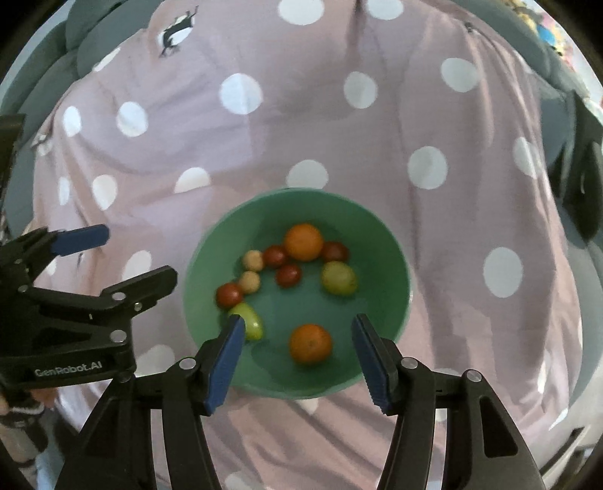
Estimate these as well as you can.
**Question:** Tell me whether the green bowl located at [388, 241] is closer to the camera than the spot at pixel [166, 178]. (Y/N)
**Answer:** Y

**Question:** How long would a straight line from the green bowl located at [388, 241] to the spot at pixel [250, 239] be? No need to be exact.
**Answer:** 16 centimeters

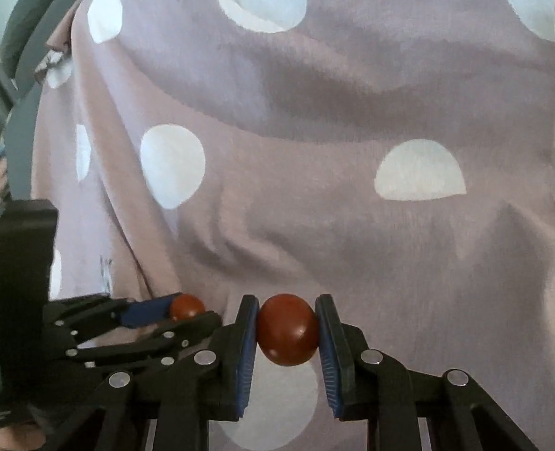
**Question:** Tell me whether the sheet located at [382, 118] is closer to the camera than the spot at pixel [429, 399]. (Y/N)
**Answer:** N

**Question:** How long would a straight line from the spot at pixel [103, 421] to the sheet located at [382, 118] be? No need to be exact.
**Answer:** 22 centimeters

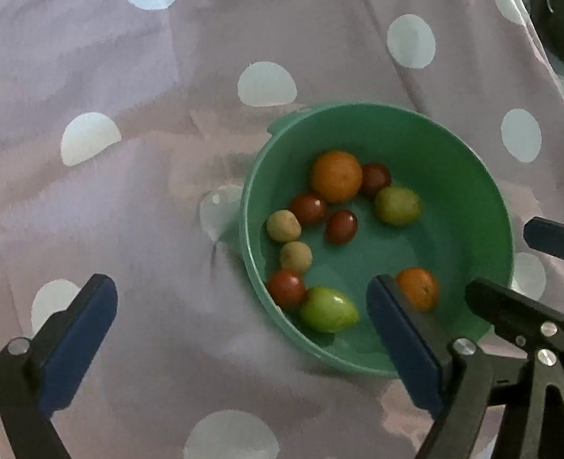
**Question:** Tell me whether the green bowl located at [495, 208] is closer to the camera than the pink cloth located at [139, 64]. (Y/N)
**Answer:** Y

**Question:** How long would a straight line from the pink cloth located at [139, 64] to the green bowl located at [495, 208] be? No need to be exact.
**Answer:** 35 centimeters

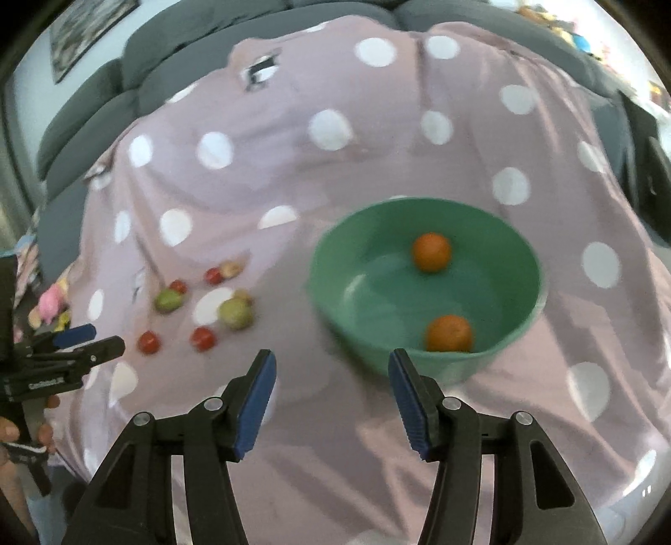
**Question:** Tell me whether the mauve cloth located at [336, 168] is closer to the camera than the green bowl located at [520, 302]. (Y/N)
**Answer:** N

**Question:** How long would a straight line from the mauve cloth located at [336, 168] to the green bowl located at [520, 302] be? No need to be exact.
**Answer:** 34 centimeters

